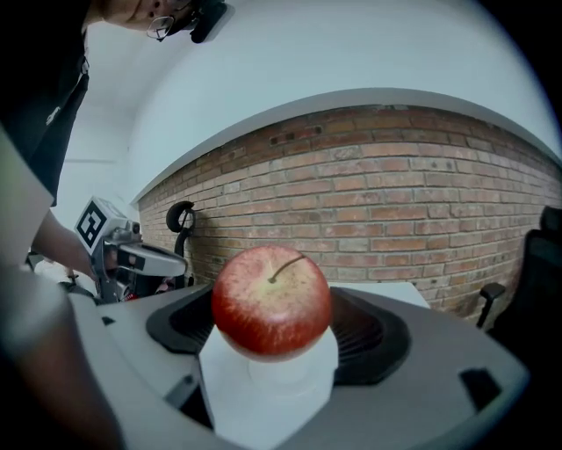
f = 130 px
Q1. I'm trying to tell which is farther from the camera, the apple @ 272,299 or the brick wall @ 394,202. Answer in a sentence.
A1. Comparing the apple @ 272,299 with the brick wall @ 394,202, the object at greater depth is the brick wall.

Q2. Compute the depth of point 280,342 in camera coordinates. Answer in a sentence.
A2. Judging by eye, point 280,342 is 2.1 inches from the camera.

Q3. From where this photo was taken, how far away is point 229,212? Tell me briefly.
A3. Point 229,212 has a depth from the camera of 28.1 inches.

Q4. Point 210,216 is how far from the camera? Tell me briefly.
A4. From the lens, point 210,216 is about 30.8 inches away.

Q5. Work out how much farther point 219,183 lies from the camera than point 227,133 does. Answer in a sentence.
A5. Point 219,183 sits deeper in the scene than point 227,133, by 8.3 inches.

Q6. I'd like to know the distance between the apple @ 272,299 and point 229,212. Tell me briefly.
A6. The apple @ 272,299 and point 229,212 are 28.0 inches apart.

